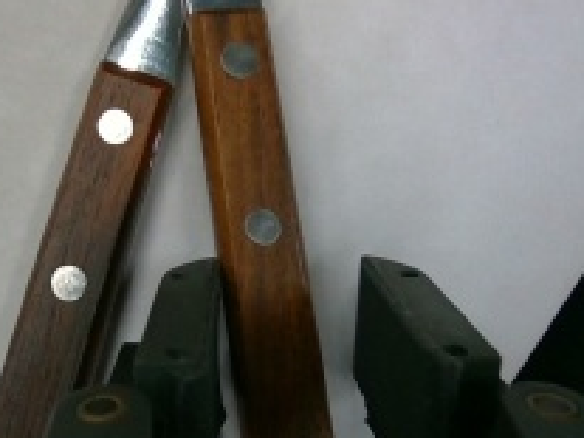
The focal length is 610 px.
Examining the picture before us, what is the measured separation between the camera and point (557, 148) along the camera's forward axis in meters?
0.12

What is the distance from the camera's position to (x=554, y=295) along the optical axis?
119 mm

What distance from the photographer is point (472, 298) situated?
0.12 metres

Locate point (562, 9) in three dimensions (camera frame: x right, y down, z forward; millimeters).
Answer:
(51, -39, 124)

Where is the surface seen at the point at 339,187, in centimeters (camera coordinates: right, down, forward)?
(0.9, -0.6, 11.6)

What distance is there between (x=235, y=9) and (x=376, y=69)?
29 millimetres

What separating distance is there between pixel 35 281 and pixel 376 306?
0.183ft

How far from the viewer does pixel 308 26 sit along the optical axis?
117 mm

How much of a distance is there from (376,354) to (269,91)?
46 mm

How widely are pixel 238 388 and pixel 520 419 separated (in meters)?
0.04

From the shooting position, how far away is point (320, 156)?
0.379 feet

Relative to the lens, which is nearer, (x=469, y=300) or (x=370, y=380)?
(x=370, y=380)

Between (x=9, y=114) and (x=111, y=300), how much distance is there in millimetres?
39

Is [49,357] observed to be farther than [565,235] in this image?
No

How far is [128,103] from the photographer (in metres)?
0.10

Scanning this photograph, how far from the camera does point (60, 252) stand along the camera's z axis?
98 millimetres

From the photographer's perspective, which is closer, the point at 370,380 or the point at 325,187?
the point at 370,380

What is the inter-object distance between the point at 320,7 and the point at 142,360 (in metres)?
0.08

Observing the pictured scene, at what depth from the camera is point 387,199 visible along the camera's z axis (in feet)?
0.38

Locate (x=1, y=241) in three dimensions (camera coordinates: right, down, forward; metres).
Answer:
(-0.053, 0.004, 0.107)

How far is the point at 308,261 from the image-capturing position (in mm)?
114
